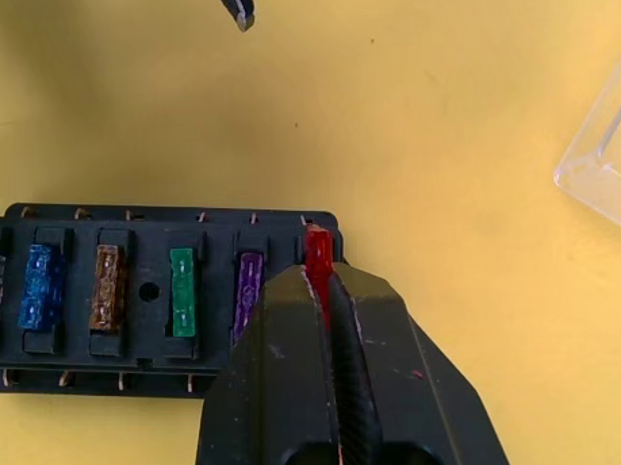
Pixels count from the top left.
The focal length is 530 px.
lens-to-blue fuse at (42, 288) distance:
12.0cm
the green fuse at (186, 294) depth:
12.3cm
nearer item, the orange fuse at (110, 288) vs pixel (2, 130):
the orange fuse at (110, 288)
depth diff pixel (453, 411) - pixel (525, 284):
-9.4cm
